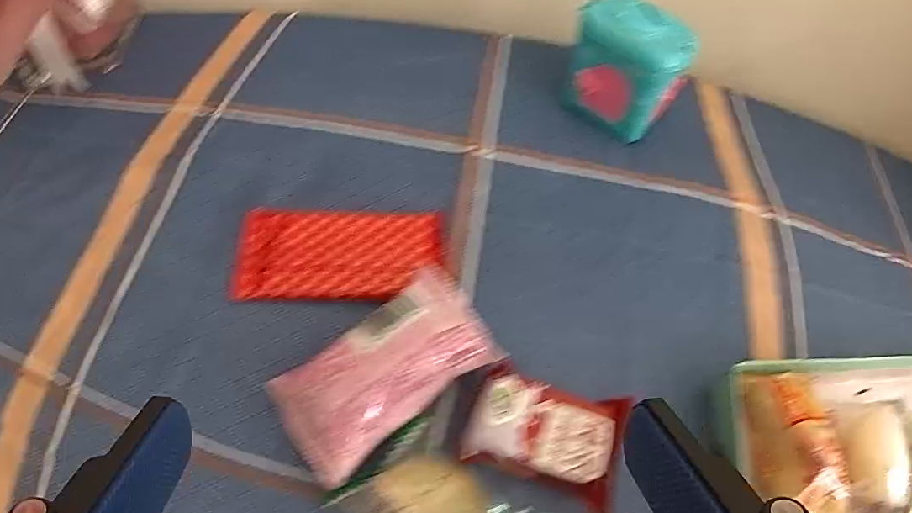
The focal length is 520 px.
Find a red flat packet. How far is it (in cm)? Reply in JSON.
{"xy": [340, 255], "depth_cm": 28.8}
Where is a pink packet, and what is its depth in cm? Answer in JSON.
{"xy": [385, 385], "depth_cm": 22.2}
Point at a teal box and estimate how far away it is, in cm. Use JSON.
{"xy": [629, 64], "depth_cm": 31.1}
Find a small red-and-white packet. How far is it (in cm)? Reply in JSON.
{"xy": [545, 433], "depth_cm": 22.1}
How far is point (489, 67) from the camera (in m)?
0.398
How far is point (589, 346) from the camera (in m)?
0.268
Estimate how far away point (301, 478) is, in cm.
22.8
